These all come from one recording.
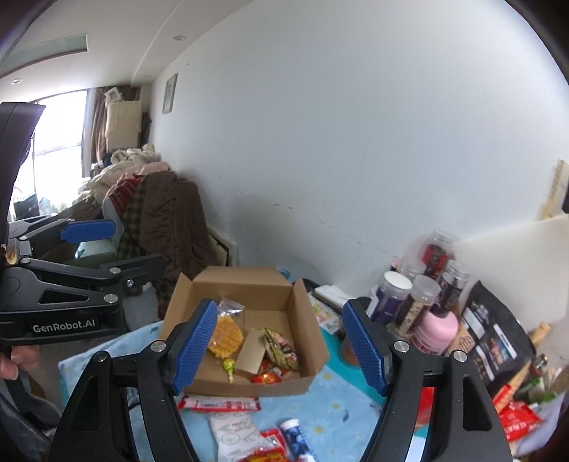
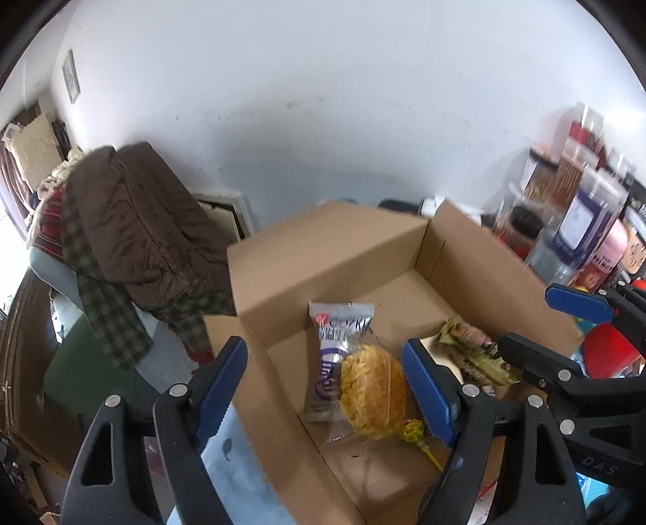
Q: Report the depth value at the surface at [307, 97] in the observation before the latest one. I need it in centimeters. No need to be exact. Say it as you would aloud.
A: Fifty-nine centimetres.
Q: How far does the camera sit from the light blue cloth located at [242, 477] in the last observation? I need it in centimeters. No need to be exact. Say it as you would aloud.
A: Eighteen centimetres.
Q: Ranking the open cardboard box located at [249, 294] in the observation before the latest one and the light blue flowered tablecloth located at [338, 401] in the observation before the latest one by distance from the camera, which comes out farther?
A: The open cardboard box.
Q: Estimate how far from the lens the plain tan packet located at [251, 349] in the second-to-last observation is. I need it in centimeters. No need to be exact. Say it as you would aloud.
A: Thirty-eight centimetres.
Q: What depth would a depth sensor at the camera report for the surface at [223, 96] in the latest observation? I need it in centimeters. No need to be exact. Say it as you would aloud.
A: Forty-six centimetres.
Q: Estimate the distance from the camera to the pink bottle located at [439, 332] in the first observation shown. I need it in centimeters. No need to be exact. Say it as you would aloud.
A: Thirty-two centimetres.
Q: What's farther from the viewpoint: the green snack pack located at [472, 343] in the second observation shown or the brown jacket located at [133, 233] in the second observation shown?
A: The brown jacket.
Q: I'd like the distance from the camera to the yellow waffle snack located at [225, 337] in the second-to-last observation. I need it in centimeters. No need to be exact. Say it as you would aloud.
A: Thirty-nine centimetres.
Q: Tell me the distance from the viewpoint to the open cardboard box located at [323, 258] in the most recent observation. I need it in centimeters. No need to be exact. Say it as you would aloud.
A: Twenty-five centimetres.
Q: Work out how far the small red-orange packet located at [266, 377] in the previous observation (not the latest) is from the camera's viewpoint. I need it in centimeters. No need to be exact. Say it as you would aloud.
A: Thirty-four centimetres.
